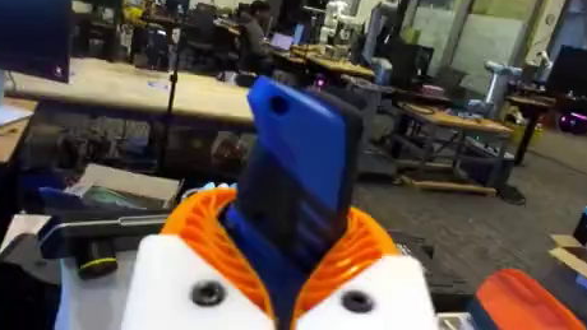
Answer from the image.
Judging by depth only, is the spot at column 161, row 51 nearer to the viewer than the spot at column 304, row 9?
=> yes
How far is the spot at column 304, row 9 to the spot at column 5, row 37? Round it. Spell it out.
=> four hundred ninety-one centimetres
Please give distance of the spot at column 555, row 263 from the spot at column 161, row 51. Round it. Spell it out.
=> two hundred ninety-eight centimetres
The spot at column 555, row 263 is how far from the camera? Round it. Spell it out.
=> three hundred eighteen centimetres
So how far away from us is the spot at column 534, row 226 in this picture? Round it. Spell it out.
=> three hundred eighty-three centimetres
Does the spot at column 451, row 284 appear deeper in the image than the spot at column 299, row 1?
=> no
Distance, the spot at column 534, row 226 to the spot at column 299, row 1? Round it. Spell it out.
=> three hundred eighty-two centimetres
